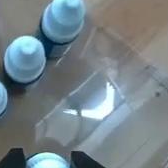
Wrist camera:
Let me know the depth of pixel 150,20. 19.2 centimeters.
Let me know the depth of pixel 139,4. 19.3 centimeters.
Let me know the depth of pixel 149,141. 17.9 centimeters.
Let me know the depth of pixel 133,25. 18.9 centimeters.
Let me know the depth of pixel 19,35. 17.3 centimeters.
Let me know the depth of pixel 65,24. 13.3 centimeters.
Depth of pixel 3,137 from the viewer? 16.1 centimeters.
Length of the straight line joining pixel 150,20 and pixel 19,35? 7.3 centimeters.
